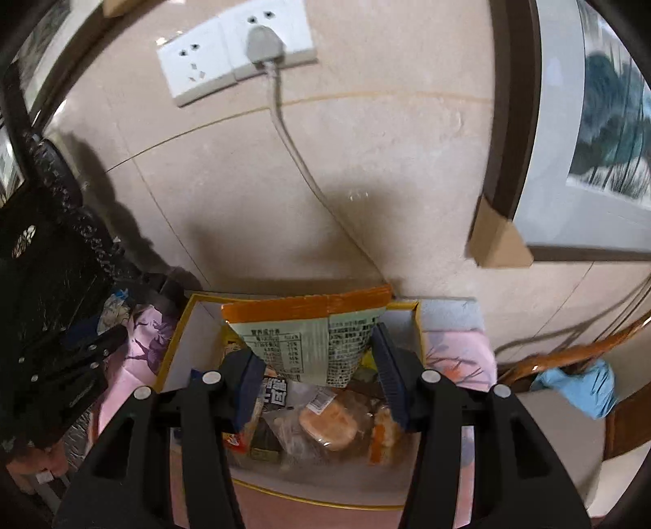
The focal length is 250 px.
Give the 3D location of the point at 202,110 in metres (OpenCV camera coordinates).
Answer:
(-0.136, -0.176, 0.220)

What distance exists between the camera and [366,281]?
401mm

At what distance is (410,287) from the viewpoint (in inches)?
15.58

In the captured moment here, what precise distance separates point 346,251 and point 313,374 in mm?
265

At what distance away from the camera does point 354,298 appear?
0.077m

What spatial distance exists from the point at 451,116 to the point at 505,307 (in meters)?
0.389

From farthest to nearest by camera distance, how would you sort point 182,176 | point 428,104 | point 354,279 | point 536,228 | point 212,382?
point 354,279
point 182,176
point 536,228
point 428,104
point 212,382

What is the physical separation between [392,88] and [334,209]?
163 millimetres

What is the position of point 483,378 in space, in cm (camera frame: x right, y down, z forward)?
(23.9, 16.6, 29.0)

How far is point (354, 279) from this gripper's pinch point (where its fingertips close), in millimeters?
277

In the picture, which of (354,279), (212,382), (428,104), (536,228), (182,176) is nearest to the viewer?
(212,382)

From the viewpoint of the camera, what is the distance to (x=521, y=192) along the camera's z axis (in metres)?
0.189

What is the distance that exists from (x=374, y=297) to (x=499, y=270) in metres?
0.368

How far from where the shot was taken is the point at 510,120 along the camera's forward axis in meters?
0.150

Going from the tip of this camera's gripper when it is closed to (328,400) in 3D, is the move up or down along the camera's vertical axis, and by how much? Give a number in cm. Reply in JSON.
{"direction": "down", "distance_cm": 12.1}

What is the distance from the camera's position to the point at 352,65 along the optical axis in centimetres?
17.3

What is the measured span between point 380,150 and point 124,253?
0.434m

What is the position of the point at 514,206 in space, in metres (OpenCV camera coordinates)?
(0.201, -0.063, 0.201)

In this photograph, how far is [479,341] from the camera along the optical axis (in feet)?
1.087

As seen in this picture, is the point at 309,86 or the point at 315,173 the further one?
the point at 315,173

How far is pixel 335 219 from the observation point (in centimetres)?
31.7

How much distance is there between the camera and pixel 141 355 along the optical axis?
0.410m

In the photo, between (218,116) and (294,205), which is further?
(294,205)

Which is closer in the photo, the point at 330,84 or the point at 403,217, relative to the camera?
the point at 330,84

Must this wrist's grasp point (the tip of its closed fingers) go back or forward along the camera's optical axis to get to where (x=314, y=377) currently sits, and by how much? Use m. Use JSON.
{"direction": "back", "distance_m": 0.022}

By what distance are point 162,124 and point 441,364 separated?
1.672 ft

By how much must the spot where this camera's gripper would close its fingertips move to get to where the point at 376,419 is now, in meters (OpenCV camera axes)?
(0.062, 0.140, 0.117)
